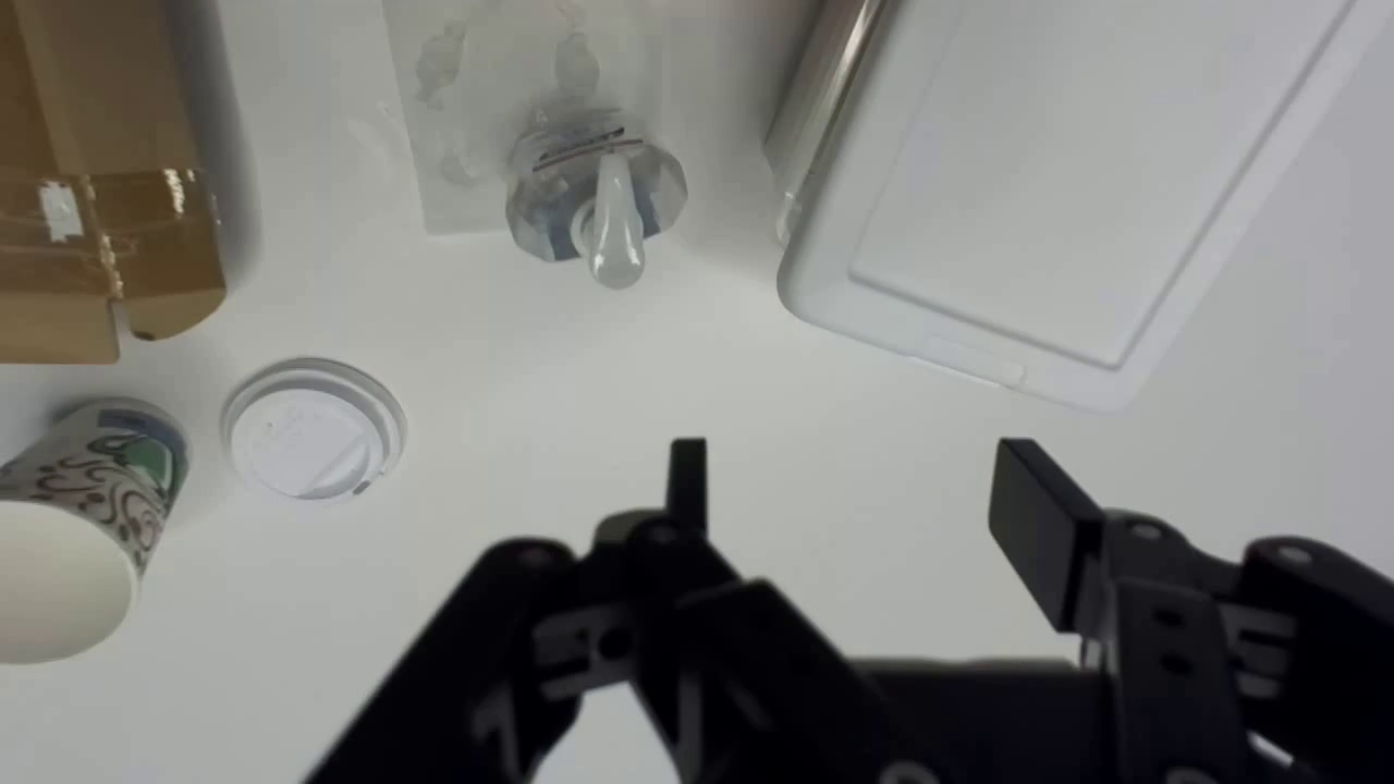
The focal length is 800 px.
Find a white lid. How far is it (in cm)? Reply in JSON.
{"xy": [312, 420], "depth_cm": 43.3}
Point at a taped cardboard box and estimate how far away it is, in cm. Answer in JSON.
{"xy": [109, 241], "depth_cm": 33.0}
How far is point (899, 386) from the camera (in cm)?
51.6
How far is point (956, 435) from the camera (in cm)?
54.3
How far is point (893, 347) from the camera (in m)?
0.355
